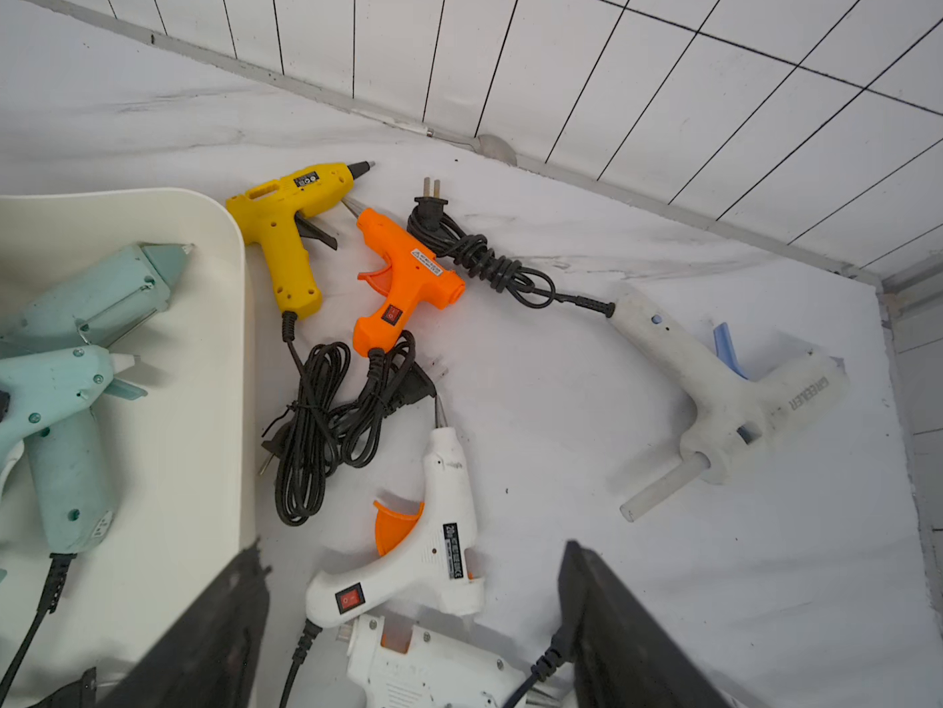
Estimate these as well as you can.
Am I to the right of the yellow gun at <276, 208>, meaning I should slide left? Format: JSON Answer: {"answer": true}
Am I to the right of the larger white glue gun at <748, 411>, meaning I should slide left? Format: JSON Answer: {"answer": false}
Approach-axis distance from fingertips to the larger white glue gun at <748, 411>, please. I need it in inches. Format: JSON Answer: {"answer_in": 7.9}
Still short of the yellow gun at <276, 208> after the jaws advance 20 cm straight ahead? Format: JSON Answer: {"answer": true}
